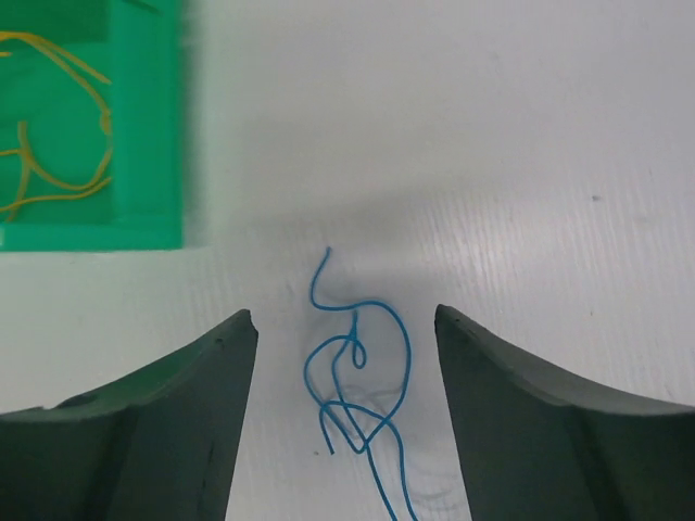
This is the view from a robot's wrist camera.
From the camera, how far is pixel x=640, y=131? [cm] 19.7 centimetres
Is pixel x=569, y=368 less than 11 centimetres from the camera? no
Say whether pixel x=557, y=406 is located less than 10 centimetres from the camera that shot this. yes
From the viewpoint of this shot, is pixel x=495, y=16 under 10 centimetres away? no
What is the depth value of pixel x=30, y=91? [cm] 22.1 centimetres
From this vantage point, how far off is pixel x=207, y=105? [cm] 21.6 centimetres
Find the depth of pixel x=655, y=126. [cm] 19.7 centimetres
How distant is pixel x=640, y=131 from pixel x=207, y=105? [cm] 21.1 centimetres
